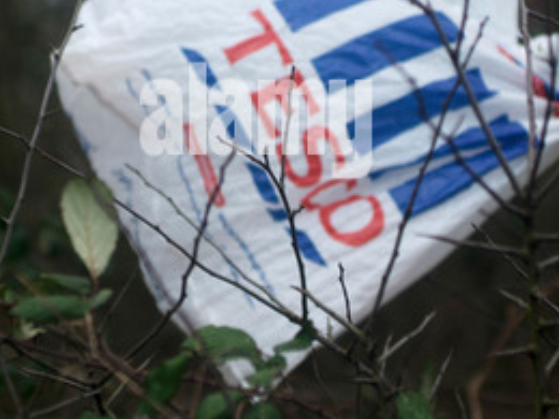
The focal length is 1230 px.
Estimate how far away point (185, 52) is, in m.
0.931
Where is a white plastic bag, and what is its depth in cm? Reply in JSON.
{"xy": [342, 119], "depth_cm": 90.8}
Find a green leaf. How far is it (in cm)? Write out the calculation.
Position in the image: (89, 226)
Opposite edges: (72, 181), (104, 271)
Apparent size = √((104 - 72)² + (271 - 181)²) = 96 px
Physical size ≈ 6.2 cm
Depth = focal length × physical size / apparent size = 1230 × 6.2 / 96 = 79.4 cm
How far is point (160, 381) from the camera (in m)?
0.697
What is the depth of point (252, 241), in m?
0.918
